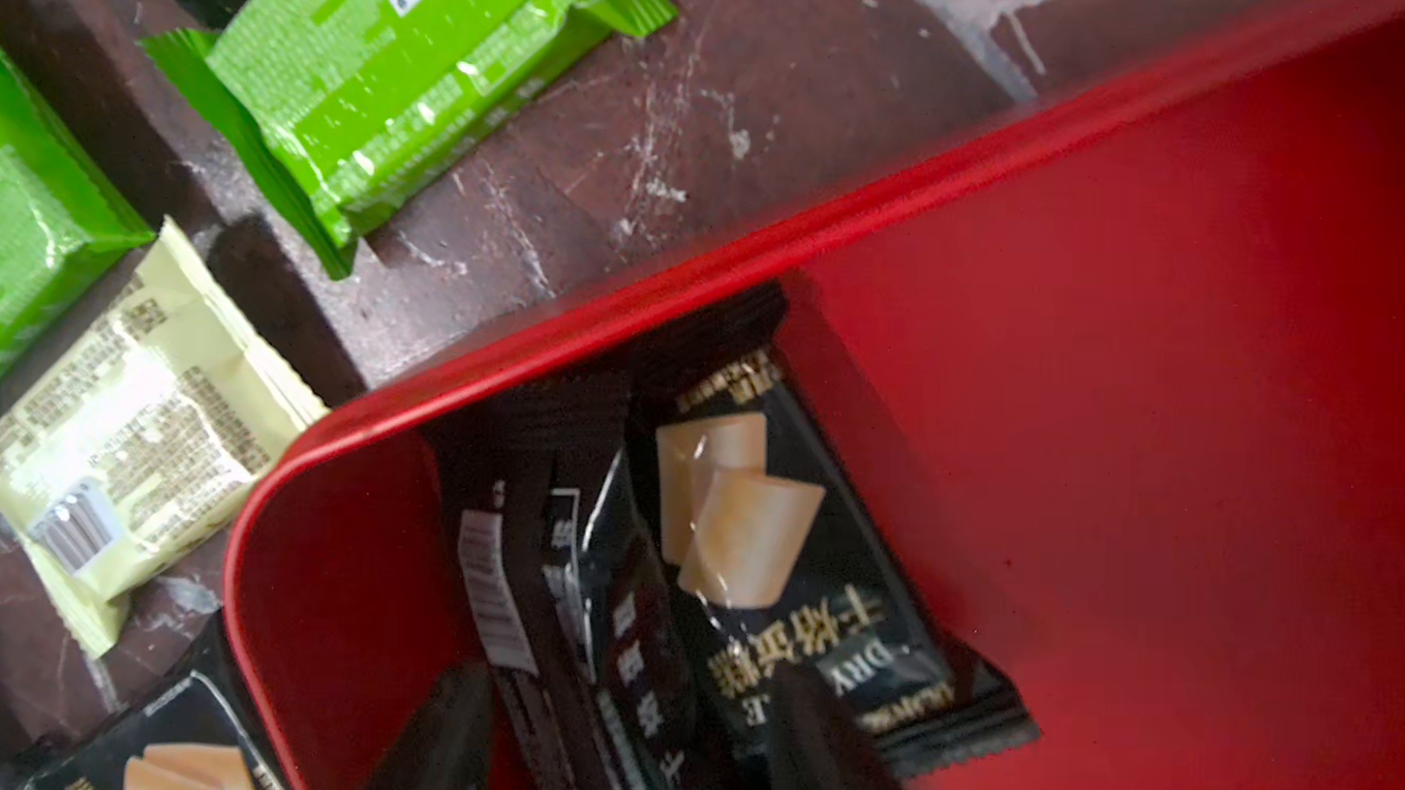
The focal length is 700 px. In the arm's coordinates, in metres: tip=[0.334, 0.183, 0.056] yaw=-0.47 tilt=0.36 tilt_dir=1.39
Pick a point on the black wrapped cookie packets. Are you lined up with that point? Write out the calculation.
Black wrapped cookie packets: pixel (583, 549)
Spot straight below the gripper: (638, 642)
Gap right in the image ≈ -0.007 m
Gap up in the image ≈ 0.014 m
Image right, in the arm's axes = (cos(yaw), sin(yaw)) = (cos(-0.47), sin(-0.47)) = (0.892, -0.453)
Image up, in the arm's axes = (-sin(yaw), cos(yaw)) = (0.453, 0.892)
Move = gap right * image right + gap up * image up = -0.007 * (0.892, -0.453) + 0.014 * (0.453, 0.892) = (0.000, 0.016) m
New position = tip + move = (0.334, 0.183) + (0.000, 0.016) = (0.334, 0.199) m
Length of the move = sqrt(0.000^2 + 0.016^2) = 0.016 m
Lined up (within 0.02 m)? 0.016 < 0.02, so yes
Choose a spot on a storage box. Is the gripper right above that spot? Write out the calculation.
Storage box: pixel (1207, 334)
Spot straight below the gripper: (638, 642)
Gap right in the image ≈ 0.093 m
Gap up in the image ≈ 0.043 m
Image right, in the arm's axes = (cos(yaw), sin(yaw)) = (cos(-0.47), sin(-0.47)) = (0.892, -0.453)
Image up, in the arm's axes = (-sin(yaw), cos(yaw)) = (0.453, 0.892)
Move = gap right * image right + gap up * image up = 0.093 * (0.892, -0.453) + 0.043 * (0.453, 0.892) = (0.102, -0.004) m
New position = tip + move = (0.334, 0.183) + (0.102, -0.004) = (0.436, 0.179) m
Length of the move = sqrt(0.102^2 + (-0.004)^2) = 0.102 m
Lined up (within 0.02 m)? 0.102 >= 0.02, so no
